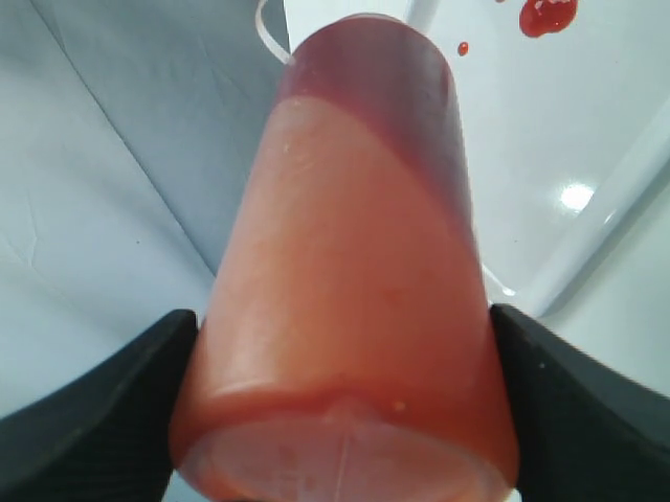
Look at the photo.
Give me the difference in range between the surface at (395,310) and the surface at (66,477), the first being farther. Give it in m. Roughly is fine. 0.02
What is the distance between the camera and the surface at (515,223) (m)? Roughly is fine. 0.33
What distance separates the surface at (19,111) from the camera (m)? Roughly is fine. 0.88
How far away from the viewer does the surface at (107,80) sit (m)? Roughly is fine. 0.98
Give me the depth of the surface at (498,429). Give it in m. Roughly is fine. 0.09
